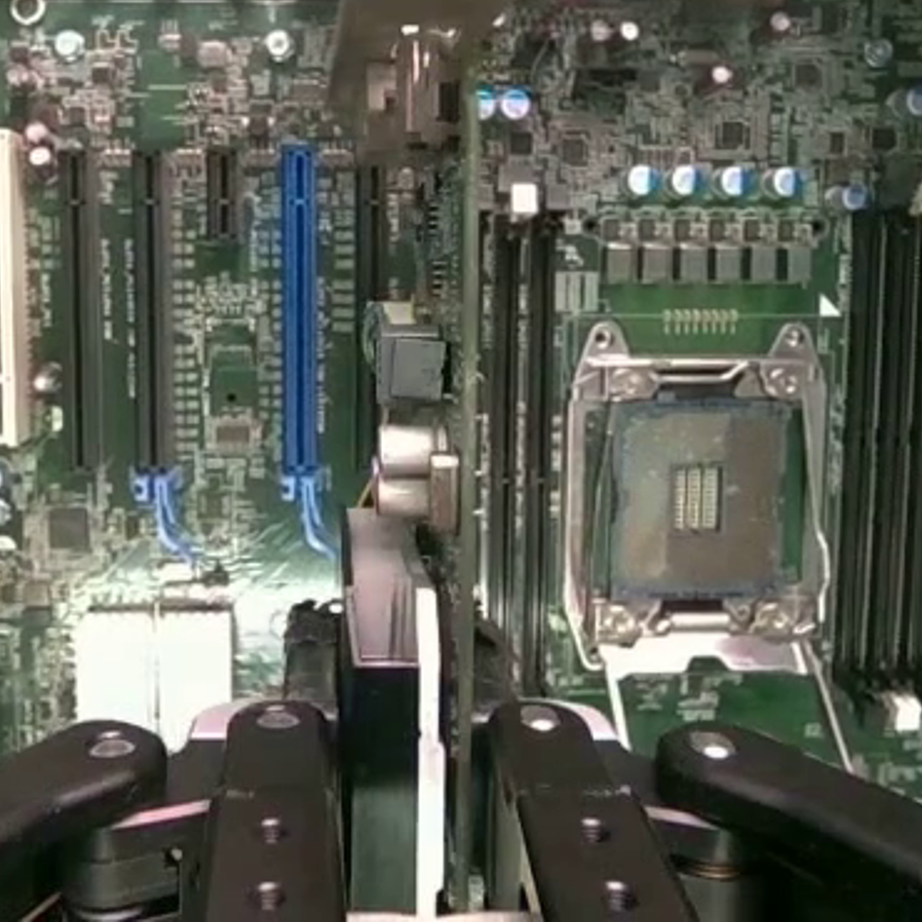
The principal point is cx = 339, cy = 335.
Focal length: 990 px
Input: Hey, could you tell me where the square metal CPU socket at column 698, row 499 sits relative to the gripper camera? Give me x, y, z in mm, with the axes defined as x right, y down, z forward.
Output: (105, 48, 286)
